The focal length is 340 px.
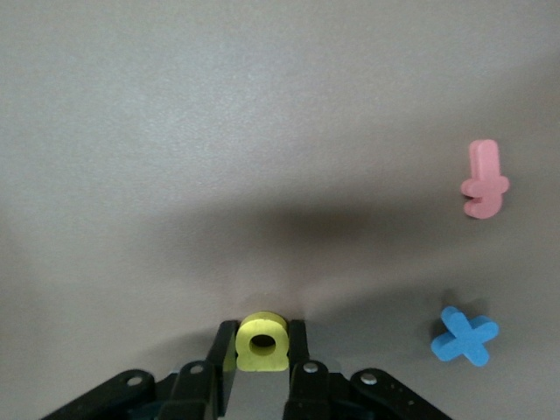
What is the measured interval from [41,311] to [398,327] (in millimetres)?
165

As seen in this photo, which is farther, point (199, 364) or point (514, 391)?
point (514, 391)

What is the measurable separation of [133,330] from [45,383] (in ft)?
0.161

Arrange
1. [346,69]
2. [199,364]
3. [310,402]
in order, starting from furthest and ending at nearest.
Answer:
[346,69]
[199,364]
[310,402]

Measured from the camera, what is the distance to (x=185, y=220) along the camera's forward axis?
0.489ft

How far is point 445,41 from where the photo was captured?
0.143 metres

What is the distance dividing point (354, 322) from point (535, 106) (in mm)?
125

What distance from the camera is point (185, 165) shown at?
14.6 cm

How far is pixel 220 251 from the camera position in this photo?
0.497ft

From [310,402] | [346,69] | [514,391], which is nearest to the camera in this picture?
[310,402]

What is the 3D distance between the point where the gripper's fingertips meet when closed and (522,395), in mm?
133

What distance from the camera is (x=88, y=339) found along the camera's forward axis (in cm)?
15.5

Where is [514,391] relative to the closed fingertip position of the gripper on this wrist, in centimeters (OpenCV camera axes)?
(12.6, 2.6, 0.3)

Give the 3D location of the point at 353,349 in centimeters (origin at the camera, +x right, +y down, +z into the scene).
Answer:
(3.4, 6.5, 16.1)

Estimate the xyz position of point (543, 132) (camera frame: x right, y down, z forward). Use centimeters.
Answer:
(11.6, -3.6, 15.0)

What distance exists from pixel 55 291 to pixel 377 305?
0.147 meters

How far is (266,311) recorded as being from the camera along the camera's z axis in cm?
15.5

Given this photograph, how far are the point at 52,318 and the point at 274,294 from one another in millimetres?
102

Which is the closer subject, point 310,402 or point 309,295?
point 310,402

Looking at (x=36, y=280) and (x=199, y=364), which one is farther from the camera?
(x=36, y=280)

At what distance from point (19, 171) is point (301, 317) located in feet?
0.456

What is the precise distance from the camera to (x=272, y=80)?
14.2 centimetres

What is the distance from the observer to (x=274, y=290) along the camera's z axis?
155 mm

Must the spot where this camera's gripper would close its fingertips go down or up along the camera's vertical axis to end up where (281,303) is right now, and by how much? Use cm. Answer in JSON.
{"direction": "up", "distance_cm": 2.1}

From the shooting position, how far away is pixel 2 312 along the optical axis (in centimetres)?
15.2

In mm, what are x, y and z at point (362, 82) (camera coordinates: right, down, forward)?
(34, -56, 143)

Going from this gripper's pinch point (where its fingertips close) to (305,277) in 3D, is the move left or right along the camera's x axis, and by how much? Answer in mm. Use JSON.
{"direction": "right", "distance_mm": 21}
